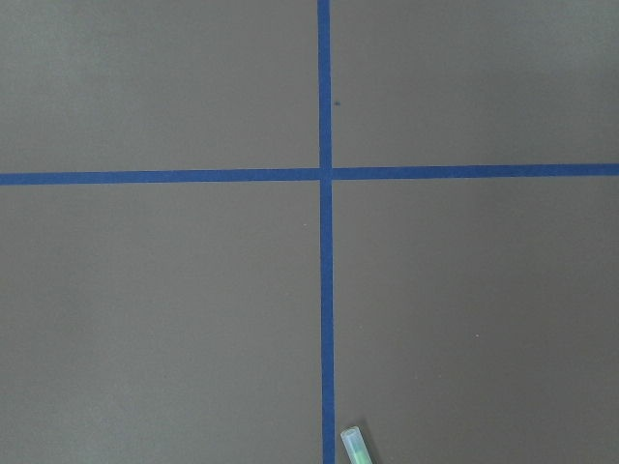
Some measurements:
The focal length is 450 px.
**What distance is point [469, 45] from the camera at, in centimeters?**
About 37.3 cm.

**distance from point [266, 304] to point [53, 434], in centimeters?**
About 21.1 cm.

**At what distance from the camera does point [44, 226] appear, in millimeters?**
About 381 mm.

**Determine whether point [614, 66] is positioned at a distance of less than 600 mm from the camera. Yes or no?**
Yes.

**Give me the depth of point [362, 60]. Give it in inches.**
About 14.8 in.

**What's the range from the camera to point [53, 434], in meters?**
About 0.375 m.

